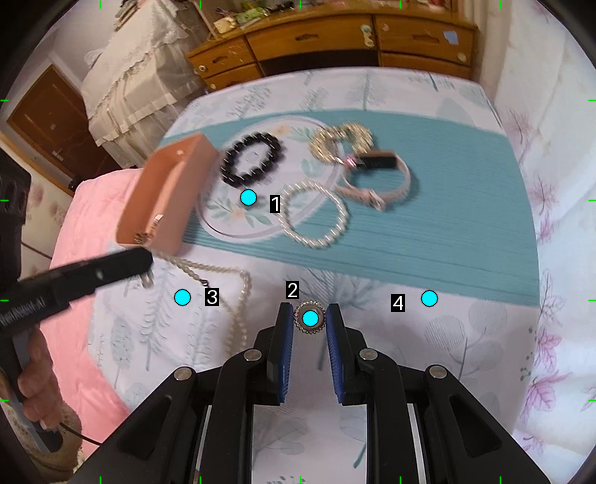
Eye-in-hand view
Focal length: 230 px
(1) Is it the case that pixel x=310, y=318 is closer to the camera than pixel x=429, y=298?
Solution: yep
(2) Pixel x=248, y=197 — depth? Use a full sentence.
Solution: Pixel x=248, y=197 sits 259 mm from the camera.
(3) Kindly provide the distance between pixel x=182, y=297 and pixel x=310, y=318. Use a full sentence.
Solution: The distance separating pixel x=182, y=297 and pixel x=310, y=318 is roughly 198 mm.
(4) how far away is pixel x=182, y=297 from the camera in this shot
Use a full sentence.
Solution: The camera is separated from pixel x=182, y=297 by 253 mm.
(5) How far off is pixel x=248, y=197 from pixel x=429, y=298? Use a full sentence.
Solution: A straight line from pixel x=429, y=298 to pixel x=248, y=197 would be 223 mm long.
